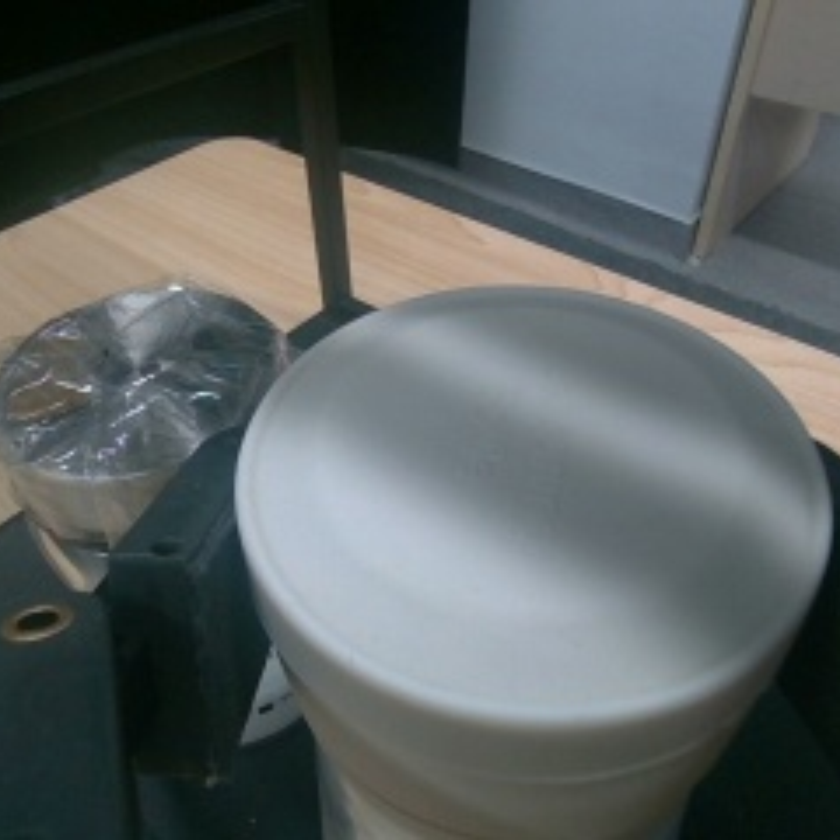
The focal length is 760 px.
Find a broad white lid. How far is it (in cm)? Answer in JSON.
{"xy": [533, 495], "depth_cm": 7.7}
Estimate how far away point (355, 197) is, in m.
0.472
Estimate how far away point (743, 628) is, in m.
0.066
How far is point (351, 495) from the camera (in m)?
0.077
